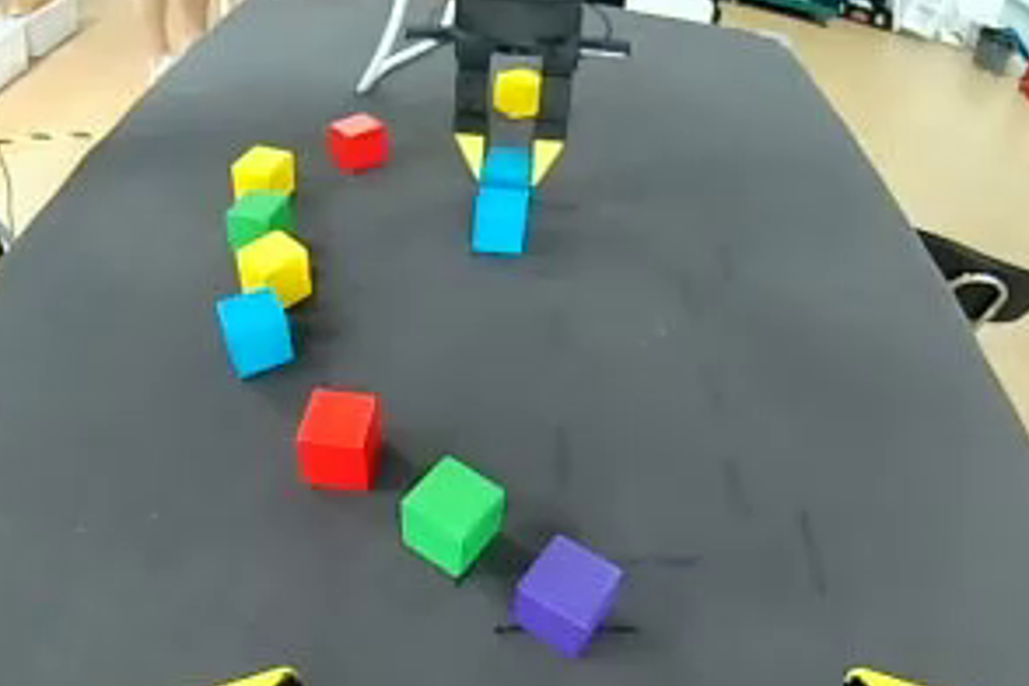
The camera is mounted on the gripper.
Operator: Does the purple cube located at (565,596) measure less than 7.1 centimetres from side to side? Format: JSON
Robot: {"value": true}
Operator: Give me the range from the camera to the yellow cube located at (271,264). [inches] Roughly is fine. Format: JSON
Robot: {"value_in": 14}
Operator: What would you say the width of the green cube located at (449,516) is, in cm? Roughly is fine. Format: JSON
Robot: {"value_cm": 4}
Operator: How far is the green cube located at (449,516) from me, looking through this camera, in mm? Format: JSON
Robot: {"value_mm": 277}
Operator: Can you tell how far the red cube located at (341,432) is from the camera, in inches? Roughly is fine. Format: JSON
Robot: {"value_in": 12}
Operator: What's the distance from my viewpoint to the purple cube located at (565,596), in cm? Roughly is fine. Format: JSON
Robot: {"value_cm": 26}
